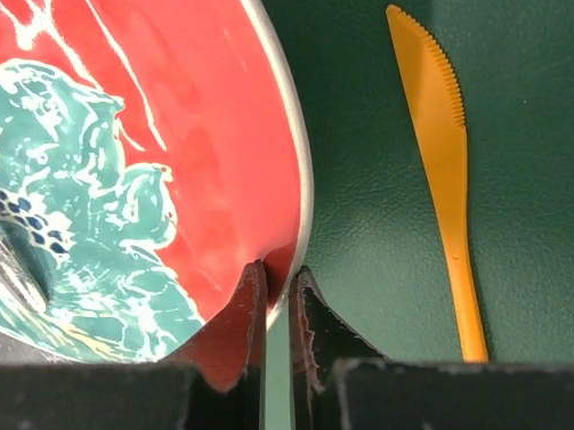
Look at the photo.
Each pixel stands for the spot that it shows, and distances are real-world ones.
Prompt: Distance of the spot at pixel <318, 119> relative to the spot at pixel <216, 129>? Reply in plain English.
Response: From the spot at pixel <216, 129> to the spot at pixel <318, 119> it is 3.9 centimeters.

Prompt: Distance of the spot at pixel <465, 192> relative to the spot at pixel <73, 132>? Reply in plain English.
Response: From the spot at pixel <73, 132> to the spot at pixel <465, 192> it is 12.8 centimeters.

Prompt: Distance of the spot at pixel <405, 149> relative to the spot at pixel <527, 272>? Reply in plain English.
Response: From the spot at pixel <527, 272> to the spot at pixel <405, 149> it is 5.3 centimeters.

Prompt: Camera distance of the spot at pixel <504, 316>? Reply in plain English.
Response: The spot at pixel <504, 316> lies at roughly 16.1 centimeters from the camera.

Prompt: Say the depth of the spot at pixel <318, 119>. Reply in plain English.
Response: Looking through the camera, the spot at pixel <318, 119> is about 16.4 centimeters away.

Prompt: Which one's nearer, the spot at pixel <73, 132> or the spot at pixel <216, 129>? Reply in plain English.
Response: Between the spot at pixel <73, 132> and the spot at pixel <216, 129>, the one that comes first in depth is the spot at pixel <216, 129>.

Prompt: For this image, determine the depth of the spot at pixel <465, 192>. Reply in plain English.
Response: Looking through the camera, the spot at pixel <465, 192> is about 14.9 centimeters away.

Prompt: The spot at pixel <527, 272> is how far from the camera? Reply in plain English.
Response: The spot at pixel <527, 272> has a depth from the camera of 15.1 centimeters.

